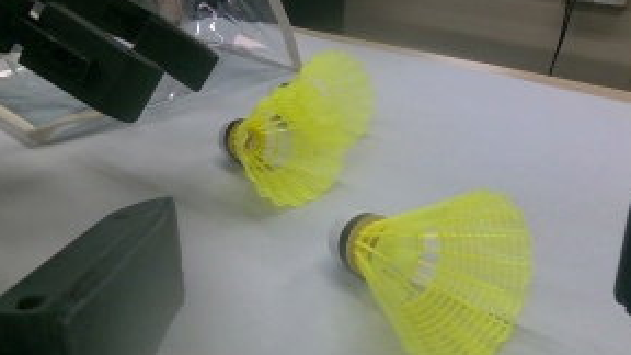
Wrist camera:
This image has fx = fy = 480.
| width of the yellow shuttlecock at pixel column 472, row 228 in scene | 6cm |
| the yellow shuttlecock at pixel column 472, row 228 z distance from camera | 18cm |
